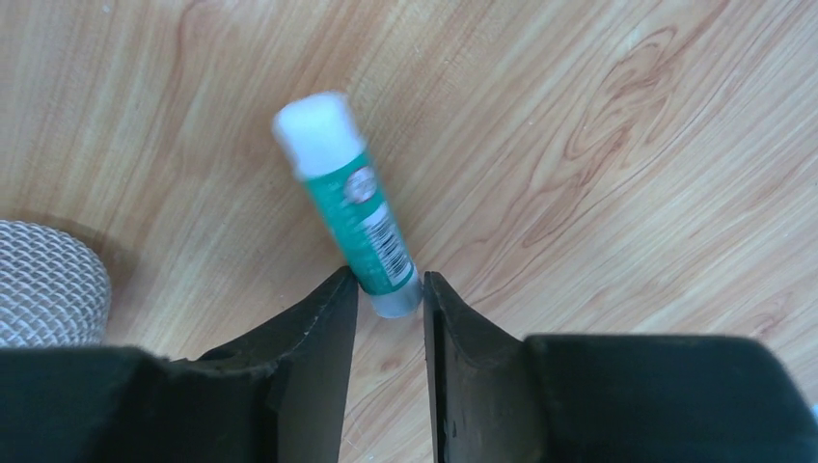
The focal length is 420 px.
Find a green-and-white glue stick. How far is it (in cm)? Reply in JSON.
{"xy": [322, 142], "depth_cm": 10.6}
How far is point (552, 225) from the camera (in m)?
0.155
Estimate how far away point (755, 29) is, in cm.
12.4
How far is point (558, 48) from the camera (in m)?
0.117
